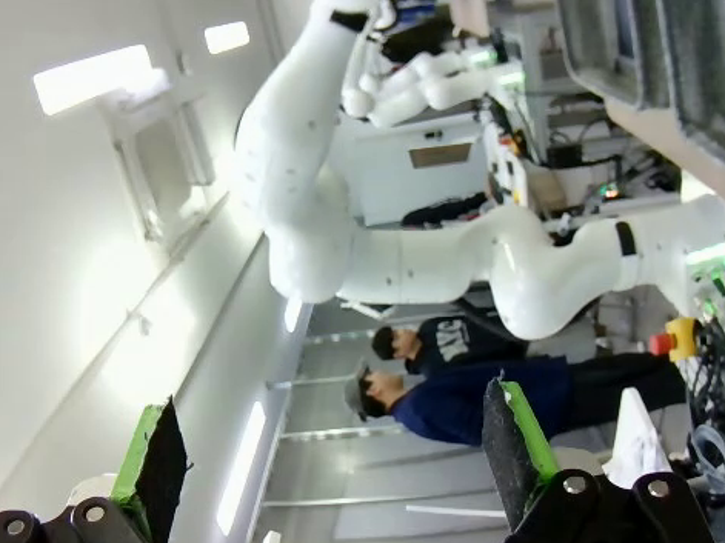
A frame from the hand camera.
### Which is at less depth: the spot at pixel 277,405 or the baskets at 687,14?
the baskets at 687,14

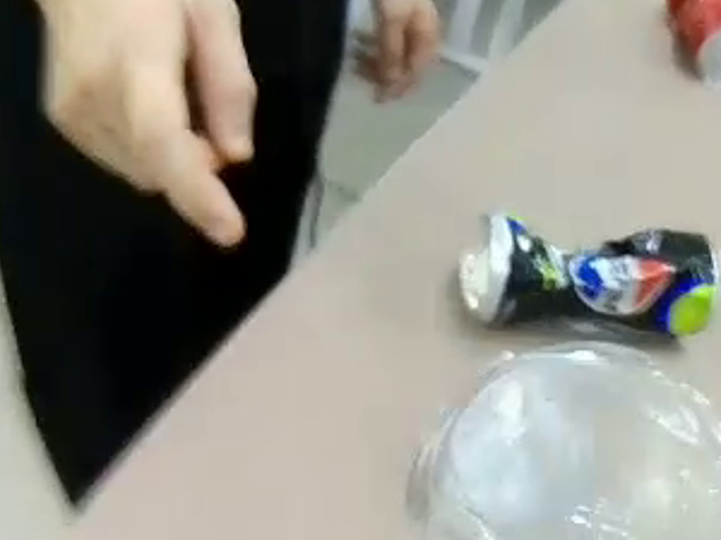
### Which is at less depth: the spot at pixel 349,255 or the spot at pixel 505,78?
the spot at pixel 349,255

